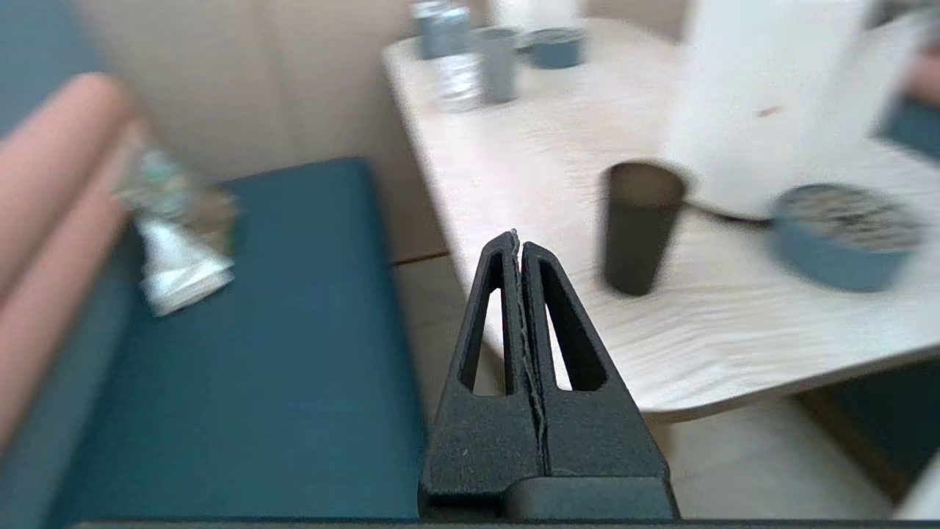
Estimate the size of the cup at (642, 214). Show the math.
Actual size ≈ 13.0 cm
Edges: (638, 295), (646, 161)
Size in the image = √((646 − 638)² + (295 − 161)²) = 134 px
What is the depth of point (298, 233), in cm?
120.4
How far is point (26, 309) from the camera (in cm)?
67.6
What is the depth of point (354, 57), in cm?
141.2
